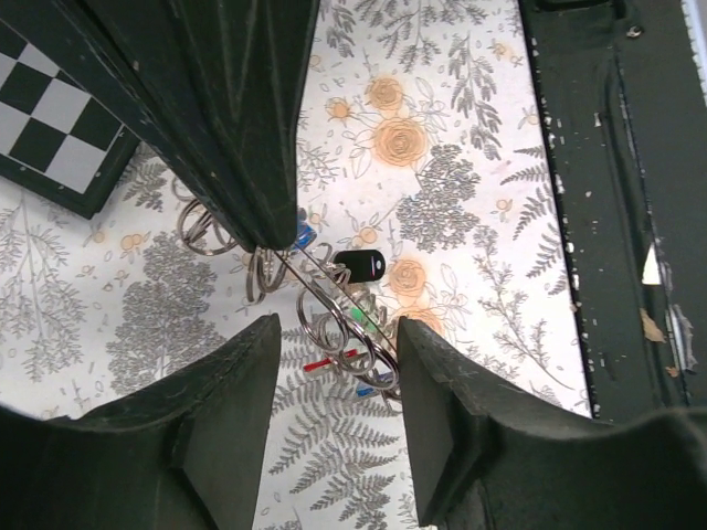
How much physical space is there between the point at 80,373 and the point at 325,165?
24.1cm

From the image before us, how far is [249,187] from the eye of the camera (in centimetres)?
10.9

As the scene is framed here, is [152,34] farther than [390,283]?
No

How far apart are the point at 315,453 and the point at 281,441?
2.6cm

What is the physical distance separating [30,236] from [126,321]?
0.351ft

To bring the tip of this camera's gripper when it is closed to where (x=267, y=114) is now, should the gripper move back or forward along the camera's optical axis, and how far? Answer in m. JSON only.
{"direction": "back", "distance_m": 0.033}

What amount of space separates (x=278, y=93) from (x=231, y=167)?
0.027 meters

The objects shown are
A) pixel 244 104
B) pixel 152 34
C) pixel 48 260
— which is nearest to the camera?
pixel 152 34

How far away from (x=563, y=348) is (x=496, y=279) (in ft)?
0.218

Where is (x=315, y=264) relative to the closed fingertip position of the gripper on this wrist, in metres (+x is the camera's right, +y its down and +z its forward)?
(-0.022, -0.021, 0.198)

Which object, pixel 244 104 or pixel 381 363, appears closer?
pixel 244 104

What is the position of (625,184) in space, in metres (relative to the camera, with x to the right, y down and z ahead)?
(0.202, -0.060, 0.356)

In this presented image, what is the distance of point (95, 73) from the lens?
0.291 ft

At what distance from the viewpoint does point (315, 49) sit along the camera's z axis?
1.263ft

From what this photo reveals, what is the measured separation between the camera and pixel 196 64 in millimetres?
86

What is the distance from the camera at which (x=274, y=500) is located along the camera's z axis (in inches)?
12.77

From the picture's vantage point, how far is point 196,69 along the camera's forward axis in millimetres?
87

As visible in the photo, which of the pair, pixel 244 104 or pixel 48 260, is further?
pixel 48 260

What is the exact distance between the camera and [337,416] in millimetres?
333

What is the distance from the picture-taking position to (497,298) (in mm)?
345

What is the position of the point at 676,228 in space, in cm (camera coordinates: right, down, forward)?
(23.3, -2.7, 34.6)

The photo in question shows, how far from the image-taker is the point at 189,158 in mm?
102

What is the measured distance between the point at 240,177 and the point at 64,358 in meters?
0.319

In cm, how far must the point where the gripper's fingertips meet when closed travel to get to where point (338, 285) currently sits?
19.3

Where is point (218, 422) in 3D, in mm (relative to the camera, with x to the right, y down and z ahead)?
(-23, 27, 80)

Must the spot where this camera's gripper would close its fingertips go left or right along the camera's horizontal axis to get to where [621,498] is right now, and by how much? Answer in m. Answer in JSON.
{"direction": "right", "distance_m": 0.026}

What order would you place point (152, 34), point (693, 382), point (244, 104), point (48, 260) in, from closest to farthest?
point (152, 34) → point (244, 104) → point (693, 382) → point (48, 260)
